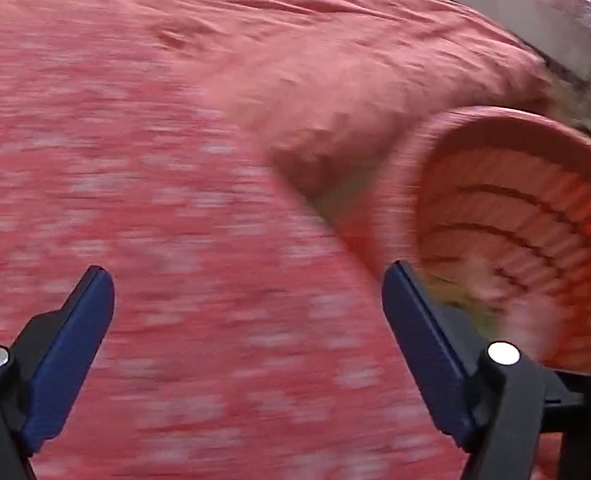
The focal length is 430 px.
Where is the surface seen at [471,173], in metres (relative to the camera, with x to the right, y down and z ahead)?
(0.159, -0.054, 0.356)

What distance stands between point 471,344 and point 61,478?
0.144m

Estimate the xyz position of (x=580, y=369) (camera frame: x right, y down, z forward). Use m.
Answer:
(0.262, 0.132, 0.317)

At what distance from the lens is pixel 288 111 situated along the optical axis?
2.157 ft

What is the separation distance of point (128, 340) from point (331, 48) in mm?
793

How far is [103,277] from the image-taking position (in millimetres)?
100

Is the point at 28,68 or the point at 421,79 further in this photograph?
the point at 421,79

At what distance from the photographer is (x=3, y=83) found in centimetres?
26.0

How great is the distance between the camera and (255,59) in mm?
764

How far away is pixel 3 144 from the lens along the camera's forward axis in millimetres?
221

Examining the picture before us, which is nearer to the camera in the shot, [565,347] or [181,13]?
[565,347]

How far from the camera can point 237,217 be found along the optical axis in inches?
8.36

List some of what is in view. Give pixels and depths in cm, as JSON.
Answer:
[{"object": "floral worktop", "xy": [114, 192], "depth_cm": 21.2}]

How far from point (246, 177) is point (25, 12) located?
3.678 ft

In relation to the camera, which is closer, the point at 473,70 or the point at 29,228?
the point at 29,228

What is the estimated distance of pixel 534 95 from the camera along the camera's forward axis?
103.8 cm

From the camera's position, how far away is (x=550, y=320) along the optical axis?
0.381 meters

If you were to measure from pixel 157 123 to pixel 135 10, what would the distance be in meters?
0.882
